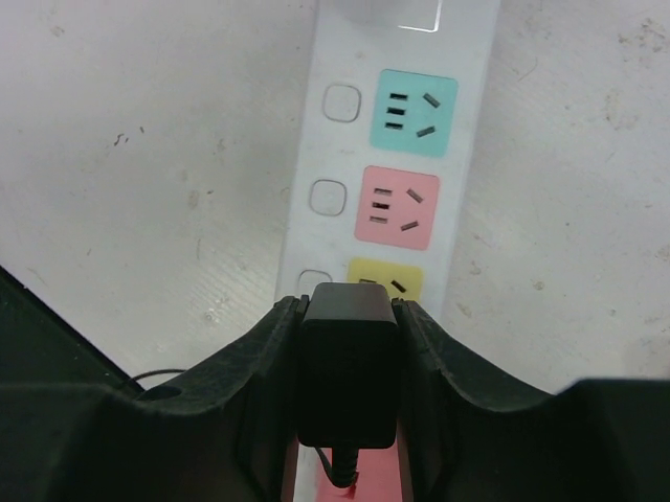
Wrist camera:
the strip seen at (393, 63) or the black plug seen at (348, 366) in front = The black plug.
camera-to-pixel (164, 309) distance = 28.0 centimetres.
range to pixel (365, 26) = 19.4 centimetres.
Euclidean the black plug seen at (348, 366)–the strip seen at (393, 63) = 13.7 centimetres.
